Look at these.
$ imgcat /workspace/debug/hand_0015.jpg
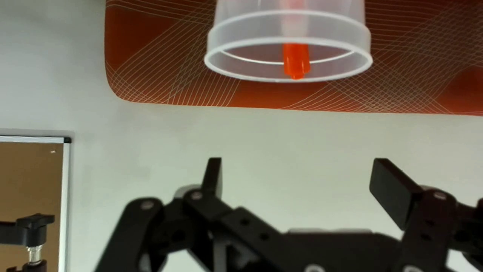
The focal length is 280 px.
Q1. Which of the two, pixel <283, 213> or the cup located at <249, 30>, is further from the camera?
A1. pixel <283, 213>

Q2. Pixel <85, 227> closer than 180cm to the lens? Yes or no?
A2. yes

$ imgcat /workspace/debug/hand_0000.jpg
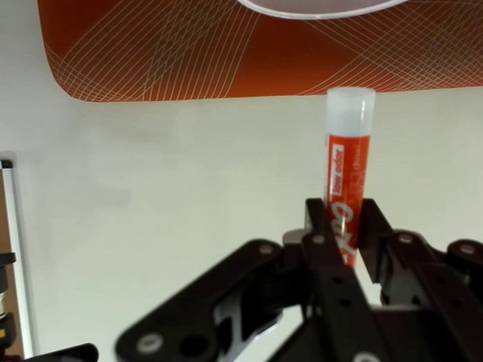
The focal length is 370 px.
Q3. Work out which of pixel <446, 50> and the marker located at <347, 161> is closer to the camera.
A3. marker located at <347, 161>

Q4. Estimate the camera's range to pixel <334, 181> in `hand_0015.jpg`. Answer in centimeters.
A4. 107

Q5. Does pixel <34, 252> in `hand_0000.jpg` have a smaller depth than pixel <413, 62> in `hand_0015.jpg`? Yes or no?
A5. no

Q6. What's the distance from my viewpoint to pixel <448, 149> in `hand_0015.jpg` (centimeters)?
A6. 110

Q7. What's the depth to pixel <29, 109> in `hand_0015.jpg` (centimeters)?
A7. 96

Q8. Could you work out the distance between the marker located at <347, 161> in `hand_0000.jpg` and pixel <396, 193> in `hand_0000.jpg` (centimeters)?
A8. 104

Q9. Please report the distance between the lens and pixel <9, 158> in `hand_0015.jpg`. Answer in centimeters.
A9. 96

